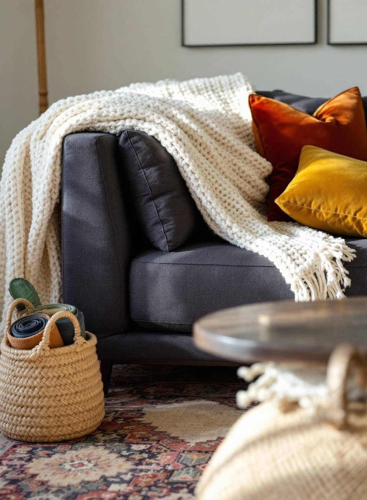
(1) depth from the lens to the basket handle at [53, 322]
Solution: Close to 8.6ft.
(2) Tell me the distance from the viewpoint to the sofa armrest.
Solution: It's roughly 9.5ft from the lens.
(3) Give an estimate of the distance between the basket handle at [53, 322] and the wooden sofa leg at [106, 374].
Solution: Straight line: 1.4ft.
